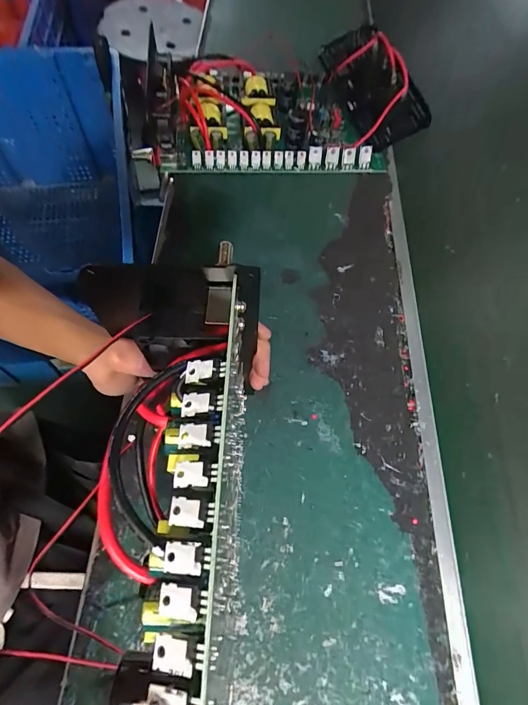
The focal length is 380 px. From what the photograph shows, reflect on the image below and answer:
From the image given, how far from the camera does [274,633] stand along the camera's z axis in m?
0.27

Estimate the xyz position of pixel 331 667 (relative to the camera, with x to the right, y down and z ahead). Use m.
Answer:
(0.047, 0.221, 0.268)

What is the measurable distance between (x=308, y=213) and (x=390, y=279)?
5.04 inches

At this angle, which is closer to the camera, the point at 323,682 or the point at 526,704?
the point at 323,682

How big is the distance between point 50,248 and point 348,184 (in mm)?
801

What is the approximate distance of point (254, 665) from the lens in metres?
0.27

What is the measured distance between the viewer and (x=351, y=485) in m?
0.32

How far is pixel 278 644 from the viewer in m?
0.27

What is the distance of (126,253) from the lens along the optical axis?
0.99 meters

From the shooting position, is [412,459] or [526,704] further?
[526,704]

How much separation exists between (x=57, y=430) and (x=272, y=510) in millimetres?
349

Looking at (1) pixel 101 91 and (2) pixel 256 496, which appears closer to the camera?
(2) pixel 256 496

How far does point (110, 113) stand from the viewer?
79.4 centimetres

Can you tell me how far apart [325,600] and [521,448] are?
93.8cm

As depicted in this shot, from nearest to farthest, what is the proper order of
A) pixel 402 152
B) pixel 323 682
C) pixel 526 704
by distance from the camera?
1. pixel 323 682
2. pixel 402 152
3. pixel 526 704

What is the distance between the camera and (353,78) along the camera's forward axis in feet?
1.71

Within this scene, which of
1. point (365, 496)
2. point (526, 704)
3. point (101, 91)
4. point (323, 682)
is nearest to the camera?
point (323, 682)

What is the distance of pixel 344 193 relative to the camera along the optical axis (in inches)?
18.45

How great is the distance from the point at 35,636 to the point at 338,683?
328mm

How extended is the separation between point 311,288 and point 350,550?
24.9 cm

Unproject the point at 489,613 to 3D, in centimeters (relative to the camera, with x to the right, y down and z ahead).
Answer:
(66.7, 77.2, 112.6)

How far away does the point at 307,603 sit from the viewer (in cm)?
28.3

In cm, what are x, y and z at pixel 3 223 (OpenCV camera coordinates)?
(-63.8, -31.5, 93.1)
